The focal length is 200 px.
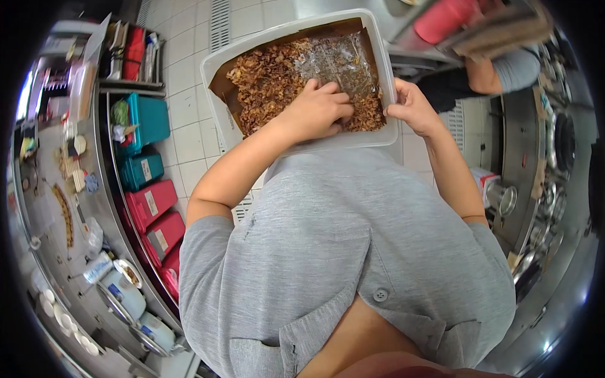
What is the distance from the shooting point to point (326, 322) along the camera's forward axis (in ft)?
0.381

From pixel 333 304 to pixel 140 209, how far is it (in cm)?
151.0

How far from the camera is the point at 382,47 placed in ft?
0.782

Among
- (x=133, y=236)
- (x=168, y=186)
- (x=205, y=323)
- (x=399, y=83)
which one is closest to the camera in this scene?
(x=205, y=323)

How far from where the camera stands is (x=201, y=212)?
0.309 meters

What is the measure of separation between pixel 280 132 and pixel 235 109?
0.575 feet

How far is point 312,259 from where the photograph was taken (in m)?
0.171

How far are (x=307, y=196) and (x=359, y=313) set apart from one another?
0.127m

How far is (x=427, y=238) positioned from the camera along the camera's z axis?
0.160 metres

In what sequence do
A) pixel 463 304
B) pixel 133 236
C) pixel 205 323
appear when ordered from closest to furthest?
pixel 463 304 → pixel 205 323 → pixel 133 236

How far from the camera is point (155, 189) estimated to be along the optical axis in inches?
49.95

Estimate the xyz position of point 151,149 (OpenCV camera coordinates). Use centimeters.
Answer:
(-139.2, -35.7, 137.4)

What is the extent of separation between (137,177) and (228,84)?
1.319 metres

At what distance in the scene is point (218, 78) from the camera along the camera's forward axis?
0.358 metres

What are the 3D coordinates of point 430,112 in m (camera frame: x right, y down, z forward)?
(0.210, -0.126, 0.253)

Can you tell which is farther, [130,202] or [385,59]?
[130,202]

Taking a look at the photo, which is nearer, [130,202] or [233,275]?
[233,275]

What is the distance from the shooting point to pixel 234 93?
38.8 cm

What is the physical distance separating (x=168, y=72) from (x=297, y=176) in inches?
70.74

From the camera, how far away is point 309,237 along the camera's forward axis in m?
0.185

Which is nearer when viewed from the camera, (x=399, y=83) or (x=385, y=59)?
(x=385, y=59)

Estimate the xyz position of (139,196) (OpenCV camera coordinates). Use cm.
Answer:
(-121.7, 5.3, 107.6)

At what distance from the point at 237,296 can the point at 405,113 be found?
332 mm
